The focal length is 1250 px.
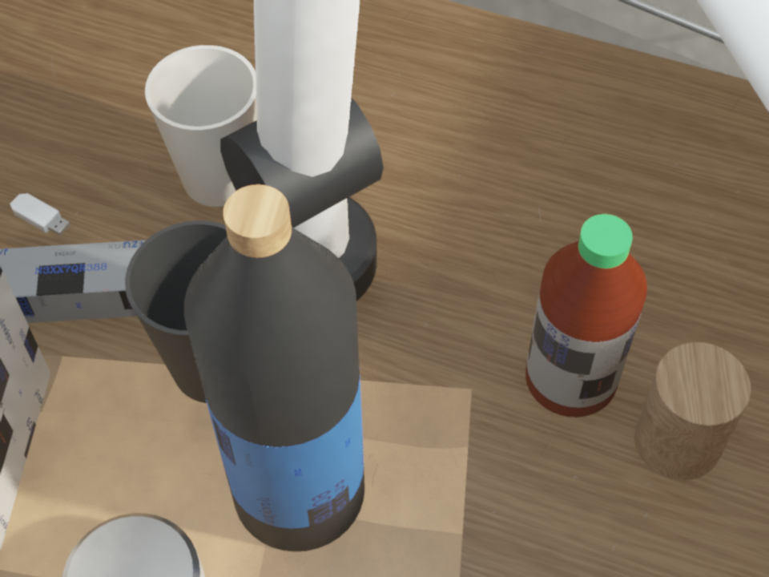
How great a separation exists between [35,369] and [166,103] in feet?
0.717

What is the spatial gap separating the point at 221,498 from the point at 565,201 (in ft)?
1.146

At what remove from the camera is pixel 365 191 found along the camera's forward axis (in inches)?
38.11

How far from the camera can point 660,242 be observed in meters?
0.940

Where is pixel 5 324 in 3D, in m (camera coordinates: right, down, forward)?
(-0.238, 0.023, 0.783)

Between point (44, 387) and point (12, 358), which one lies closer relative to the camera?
point (12, 358)

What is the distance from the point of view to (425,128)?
3.287ft

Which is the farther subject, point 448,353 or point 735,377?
point 448,353

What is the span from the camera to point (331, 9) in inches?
25.53

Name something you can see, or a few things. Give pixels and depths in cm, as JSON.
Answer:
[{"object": "cup", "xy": [202, 101], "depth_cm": 94.6}]

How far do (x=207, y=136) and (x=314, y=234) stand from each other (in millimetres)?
106

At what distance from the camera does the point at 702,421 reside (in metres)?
0.767

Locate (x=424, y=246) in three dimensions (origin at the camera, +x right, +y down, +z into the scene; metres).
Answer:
(0.030, -0.032, 0.939)

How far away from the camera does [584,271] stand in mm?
748

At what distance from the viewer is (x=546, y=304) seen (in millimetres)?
776

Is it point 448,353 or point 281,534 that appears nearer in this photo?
point 281,534

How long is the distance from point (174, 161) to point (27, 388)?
8.02 inches

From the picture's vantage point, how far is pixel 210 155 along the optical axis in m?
0.897
